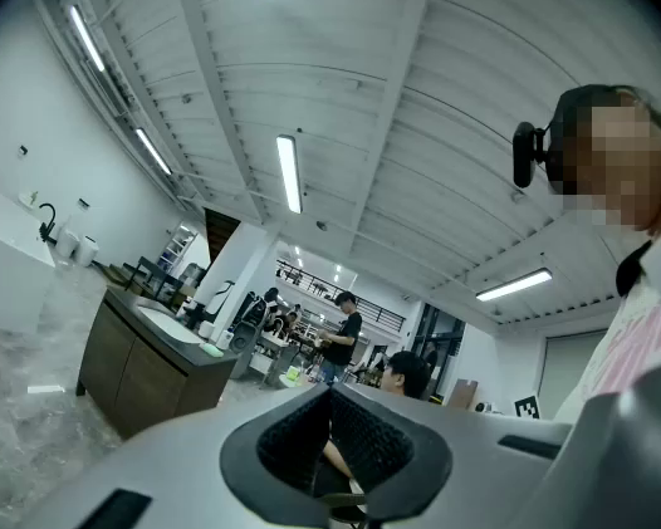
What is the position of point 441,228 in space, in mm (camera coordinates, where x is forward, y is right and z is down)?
(2183, 1375, -479)

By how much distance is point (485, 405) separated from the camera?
2.393 metres

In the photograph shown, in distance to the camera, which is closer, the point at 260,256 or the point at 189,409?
the point at 189,409

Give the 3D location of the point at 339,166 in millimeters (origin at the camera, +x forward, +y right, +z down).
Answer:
(2113, 110, -1141)

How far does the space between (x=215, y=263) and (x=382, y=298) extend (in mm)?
4880

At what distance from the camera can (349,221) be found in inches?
115.71

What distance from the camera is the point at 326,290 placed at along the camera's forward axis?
18.197 feet

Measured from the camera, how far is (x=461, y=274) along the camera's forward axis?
2690mm

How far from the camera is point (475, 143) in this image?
1.219m

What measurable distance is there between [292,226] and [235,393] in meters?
3.060

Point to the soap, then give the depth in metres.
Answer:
[214, 351], 0.805 metres

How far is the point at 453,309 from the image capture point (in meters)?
3.278

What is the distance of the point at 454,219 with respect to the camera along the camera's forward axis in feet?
6.464

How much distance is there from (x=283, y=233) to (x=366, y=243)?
164.4 cm

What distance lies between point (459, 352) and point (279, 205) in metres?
5.429

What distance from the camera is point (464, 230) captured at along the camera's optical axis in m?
2.021

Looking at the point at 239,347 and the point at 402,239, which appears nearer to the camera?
the point at 239,347

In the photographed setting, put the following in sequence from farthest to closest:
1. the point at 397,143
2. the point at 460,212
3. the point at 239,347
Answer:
the point at 239,347 → the point at 460,212 → the point at 397,143
